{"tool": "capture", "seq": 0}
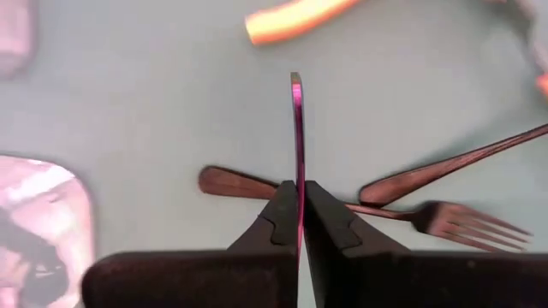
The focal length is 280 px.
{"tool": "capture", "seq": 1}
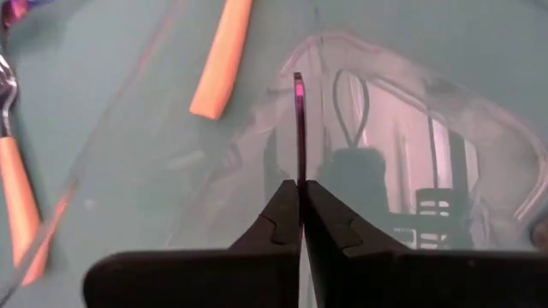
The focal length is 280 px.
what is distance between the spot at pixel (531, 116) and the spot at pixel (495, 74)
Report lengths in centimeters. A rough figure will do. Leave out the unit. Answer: 3
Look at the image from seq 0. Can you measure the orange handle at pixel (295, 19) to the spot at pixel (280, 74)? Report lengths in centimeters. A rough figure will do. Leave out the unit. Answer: 3
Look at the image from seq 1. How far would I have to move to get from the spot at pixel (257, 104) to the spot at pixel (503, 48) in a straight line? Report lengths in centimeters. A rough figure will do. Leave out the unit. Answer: 13
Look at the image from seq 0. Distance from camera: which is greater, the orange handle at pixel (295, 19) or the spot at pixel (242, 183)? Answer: spot at pixel (242, 183)
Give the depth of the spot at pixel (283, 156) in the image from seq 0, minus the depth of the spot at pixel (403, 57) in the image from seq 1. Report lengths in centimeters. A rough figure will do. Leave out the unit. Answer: 3
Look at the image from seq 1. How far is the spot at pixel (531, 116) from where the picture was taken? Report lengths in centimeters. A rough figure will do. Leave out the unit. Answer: 13
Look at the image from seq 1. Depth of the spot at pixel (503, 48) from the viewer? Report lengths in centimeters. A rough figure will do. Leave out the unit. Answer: 14
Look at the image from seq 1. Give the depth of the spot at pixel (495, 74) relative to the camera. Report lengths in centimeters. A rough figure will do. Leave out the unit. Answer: 14
